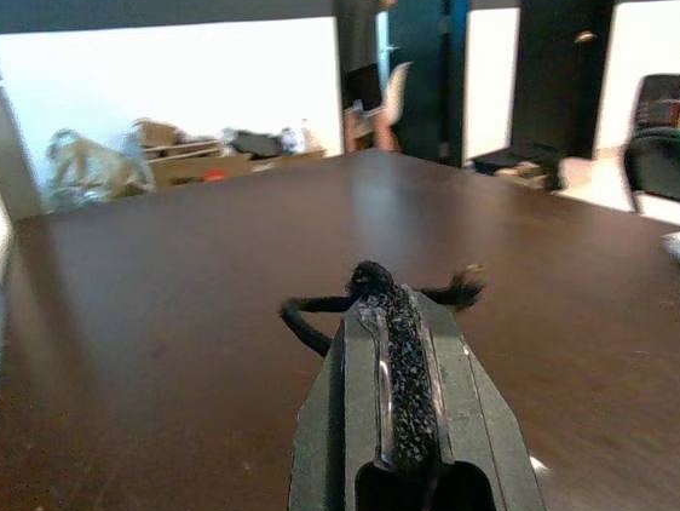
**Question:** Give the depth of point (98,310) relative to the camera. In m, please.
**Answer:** 0.444

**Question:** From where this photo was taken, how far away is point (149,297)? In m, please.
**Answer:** 0.459

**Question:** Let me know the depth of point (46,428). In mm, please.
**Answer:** 295

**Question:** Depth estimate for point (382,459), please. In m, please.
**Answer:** 0.069

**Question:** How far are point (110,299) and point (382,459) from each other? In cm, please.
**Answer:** 45.1

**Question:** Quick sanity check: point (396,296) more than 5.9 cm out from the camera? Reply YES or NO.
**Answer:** YES

